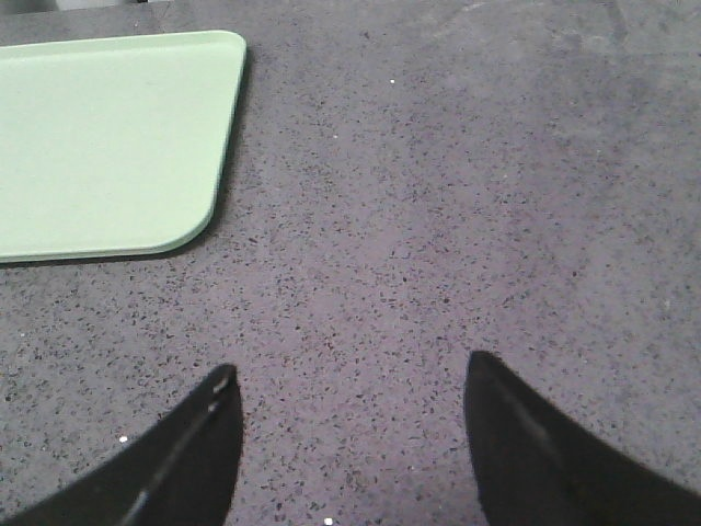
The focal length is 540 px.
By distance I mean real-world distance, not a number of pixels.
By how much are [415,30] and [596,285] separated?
1.007 feet

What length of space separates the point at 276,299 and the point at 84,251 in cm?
12.1

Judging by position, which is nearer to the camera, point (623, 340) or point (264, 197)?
point (623, 340)

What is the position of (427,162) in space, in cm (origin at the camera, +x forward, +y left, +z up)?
(37.2, -5.6, 6.0)

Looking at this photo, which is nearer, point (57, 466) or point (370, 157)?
point (57, 466)

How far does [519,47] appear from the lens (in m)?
0.46

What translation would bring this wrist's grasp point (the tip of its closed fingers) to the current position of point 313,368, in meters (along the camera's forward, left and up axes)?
(0.157, 0.020, -0.028)

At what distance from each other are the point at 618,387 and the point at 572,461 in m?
0.21

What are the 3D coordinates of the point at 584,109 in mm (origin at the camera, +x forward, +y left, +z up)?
(397, -173, 103)

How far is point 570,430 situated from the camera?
82 mm

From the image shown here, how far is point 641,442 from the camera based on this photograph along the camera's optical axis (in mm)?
238

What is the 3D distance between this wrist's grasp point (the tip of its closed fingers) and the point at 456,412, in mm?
151

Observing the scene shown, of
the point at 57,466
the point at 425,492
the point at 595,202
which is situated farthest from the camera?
the point at 595,202

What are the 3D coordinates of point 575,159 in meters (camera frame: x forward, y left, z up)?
(0.363, -0.153, 0.061)

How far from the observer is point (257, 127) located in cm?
41.4

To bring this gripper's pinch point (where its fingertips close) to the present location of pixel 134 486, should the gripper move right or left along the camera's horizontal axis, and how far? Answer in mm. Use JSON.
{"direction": "left", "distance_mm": 31}

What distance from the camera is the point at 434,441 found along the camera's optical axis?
0.24 metres

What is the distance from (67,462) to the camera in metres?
0.25

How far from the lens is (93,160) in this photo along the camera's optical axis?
39.8 cm

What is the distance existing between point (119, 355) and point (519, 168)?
0.887 feet

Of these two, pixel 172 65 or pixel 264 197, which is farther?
pixel 172 65

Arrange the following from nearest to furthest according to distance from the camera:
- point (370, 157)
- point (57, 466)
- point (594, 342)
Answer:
point (57, 466) < point (594, 342) < point (370, 157)

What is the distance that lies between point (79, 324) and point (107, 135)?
17.7 cm

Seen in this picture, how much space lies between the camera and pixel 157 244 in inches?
12.65

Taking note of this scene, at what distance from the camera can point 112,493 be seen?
6.9cm

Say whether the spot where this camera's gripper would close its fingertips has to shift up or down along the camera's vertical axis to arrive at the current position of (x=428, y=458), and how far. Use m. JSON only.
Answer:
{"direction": "down", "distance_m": 0.060}

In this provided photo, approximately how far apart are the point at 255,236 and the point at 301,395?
0.374 feet
